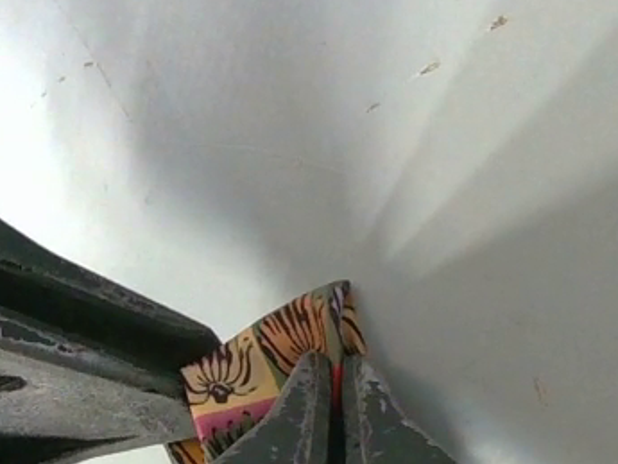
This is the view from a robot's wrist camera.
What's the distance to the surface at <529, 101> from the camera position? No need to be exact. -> The picture puts the surface at <529, 101> at a depth of 119 mm.
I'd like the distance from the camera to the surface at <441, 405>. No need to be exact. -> The surface at <441, 405> sits 141 mm from the camera.
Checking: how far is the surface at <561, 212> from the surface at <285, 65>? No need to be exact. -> The Euclidean distance from the surface at <561, 212> to the surface at <285, 65> measures 70 mm.
